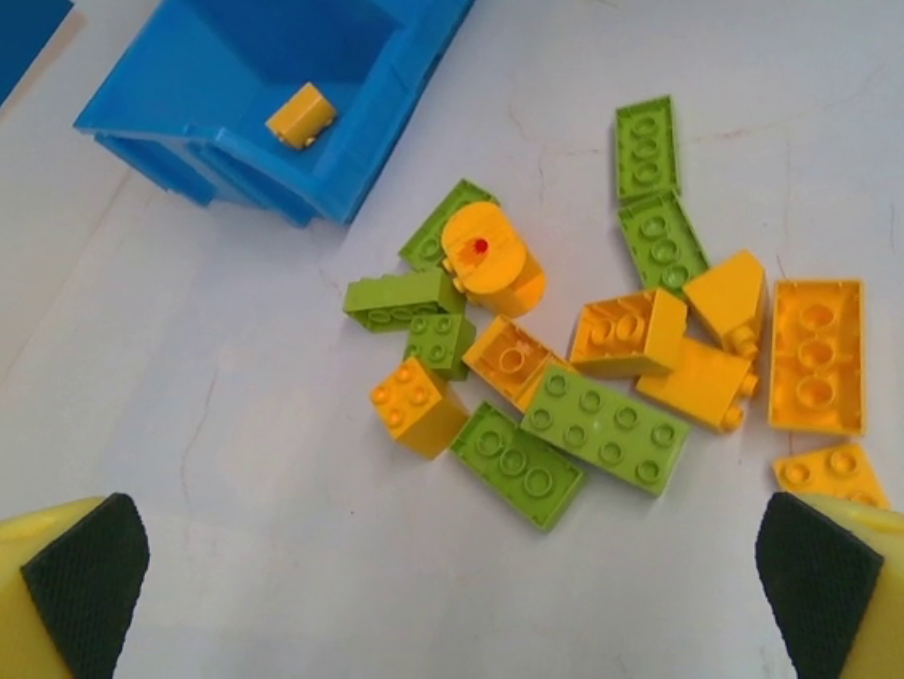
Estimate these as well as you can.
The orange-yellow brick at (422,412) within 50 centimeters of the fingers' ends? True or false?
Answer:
true
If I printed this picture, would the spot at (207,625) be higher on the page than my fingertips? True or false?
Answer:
false
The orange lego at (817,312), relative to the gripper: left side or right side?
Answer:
right
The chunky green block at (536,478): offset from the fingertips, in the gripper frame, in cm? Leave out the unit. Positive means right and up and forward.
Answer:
4.2, -13.1, 15.5
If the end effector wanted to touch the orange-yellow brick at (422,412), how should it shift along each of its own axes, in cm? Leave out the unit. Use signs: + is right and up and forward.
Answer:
-1.1, -11.1, 17.8
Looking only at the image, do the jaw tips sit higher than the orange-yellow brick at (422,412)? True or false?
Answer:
false
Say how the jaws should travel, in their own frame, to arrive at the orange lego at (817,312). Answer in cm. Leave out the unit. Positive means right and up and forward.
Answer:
15.2, -4.6, 15.8
